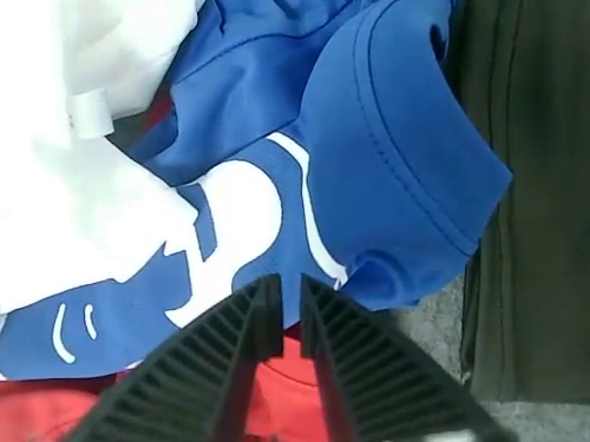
Query: Tell me which of pixel [262, 329] and the blue shirt located at [373, 129] sits nearer to the lens. Tell me briefly.
Result: Pixel [262, 329] is nearer.
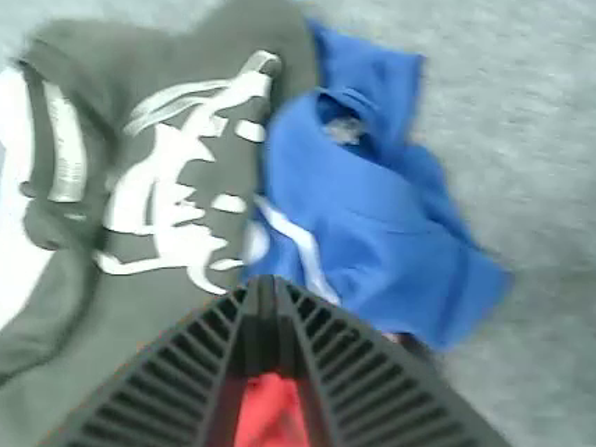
Query: Tell me which of pixel [469, 64] and the blue shirt located at [357, 213] sits nearer to the lens. Tell me briefly.
Result: The blue shirt located at [357, 213] is nearer.
